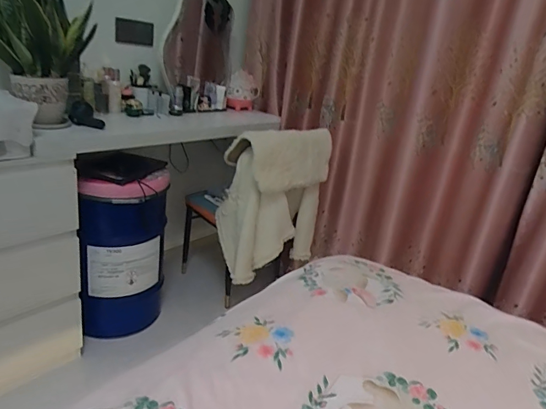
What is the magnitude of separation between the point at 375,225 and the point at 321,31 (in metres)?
0.924

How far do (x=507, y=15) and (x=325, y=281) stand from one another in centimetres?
113.2

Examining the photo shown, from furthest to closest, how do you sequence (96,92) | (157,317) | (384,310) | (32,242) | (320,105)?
(320,105) → (157,317) → (96,92) → (32,242) → (384,310)

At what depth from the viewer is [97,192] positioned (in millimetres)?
1286

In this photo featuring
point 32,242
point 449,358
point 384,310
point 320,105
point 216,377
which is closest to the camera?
point 216,377

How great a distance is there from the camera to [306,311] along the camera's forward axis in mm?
960

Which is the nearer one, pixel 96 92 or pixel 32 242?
pixel 32 242

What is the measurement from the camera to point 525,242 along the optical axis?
1.416 meters

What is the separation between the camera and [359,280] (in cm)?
112.2

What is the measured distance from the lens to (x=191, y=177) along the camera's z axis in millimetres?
1717

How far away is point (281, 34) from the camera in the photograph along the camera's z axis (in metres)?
2.019

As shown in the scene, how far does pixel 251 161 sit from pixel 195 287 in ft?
2.402

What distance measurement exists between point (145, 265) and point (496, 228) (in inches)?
49.12

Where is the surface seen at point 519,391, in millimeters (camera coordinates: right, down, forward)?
(500, 380, 839)

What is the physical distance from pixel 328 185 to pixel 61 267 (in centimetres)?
121.6

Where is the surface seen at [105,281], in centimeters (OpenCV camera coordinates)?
(-57.1, 26.4, 141.4)

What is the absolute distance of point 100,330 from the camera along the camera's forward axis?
1500 mm

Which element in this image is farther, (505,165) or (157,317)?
(157,317)

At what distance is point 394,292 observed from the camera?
110.2 cm

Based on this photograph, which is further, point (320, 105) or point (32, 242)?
point (320, 105)

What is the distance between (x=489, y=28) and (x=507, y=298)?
0.955 meters

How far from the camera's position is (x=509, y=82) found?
1.380 meters

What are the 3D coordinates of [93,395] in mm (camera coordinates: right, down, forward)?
(-307, 327, 707)
